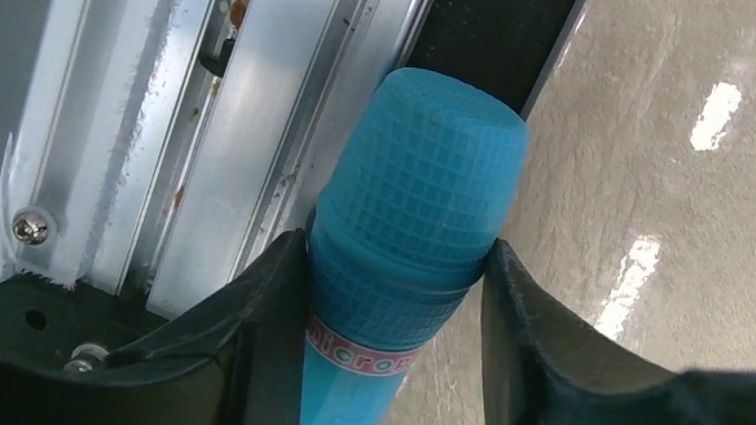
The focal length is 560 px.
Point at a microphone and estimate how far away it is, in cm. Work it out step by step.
Location: (412, 205)
Edge pixels: (309, 234), (454, 309)
Span in the image = √((454 - 309)² + (309 - 234)²) = 163 px
Actual span ≈ 3.9 cm
Depth = focal length · actual span / span in the image = 560 · 3.9 / 163 = 13.4 cm
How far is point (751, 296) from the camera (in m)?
0.155
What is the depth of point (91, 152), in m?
0.156
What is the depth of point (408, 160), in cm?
12.1
